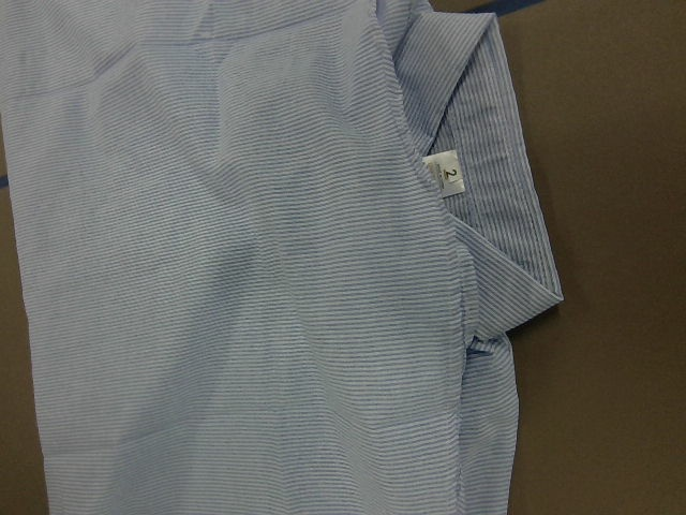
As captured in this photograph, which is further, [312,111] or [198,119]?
[198,119]

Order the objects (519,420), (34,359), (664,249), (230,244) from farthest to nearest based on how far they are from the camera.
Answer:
(34,359) > (230,244) > (519,420) > (664,249)

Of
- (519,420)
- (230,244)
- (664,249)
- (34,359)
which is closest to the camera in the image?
(664,249)

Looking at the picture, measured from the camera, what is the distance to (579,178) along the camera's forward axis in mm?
269

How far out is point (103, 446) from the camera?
33.3cm

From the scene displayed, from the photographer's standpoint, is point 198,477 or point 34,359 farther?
point 34,359

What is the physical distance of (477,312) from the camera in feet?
0.843

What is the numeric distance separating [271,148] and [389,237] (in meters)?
0.094

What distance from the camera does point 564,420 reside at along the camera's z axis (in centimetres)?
27.0

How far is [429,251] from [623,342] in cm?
11.4

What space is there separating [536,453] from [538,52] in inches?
8.81

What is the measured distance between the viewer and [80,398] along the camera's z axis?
0.352m

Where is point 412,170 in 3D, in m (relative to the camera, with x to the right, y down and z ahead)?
(0.036, -0.045, 0.263)

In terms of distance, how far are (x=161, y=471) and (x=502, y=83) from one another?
1.069 ft

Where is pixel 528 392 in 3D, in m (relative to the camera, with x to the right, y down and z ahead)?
(0.103, 0.076, 0.276)

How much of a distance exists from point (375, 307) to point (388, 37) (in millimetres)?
154

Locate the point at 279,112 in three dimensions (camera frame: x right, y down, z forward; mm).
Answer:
(-39, -87, 301)

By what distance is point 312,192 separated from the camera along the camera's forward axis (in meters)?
0.287

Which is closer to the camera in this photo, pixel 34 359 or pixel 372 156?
pixel 372 156

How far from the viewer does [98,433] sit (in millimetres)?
338

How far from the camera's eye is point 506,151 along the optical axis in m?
0.279

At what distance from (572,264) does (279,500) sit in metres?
0.225

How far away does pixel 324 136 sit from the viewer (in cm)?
28.6
